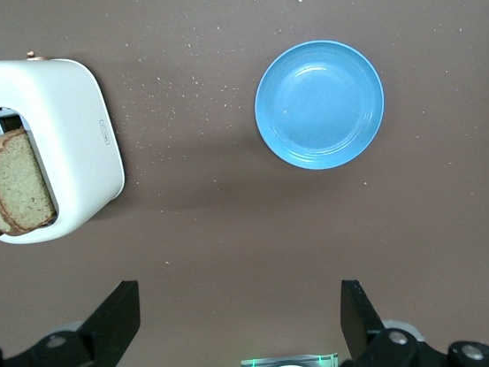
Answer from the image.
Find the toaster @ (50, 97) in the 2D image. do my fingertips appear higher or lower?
Lower
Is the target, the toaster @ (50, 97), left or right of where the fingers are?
Left
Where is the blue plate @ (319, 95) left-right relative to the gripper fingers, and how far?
Right by 9.8 cm
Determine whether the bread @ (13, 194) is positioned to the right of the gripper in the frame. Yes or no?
No
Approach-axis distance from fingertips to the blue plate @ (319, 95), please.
38.5 cm
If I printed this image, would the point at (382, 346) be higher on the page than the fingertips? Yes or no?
No
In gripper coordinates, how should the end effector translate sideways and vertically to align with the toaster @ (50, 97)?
Left by 23.8 cm, then up by 11.2 cm
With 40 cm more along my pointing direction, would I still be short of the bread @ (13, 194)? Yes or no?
No
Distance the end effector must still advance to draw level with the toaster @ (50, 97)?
24.4 cm
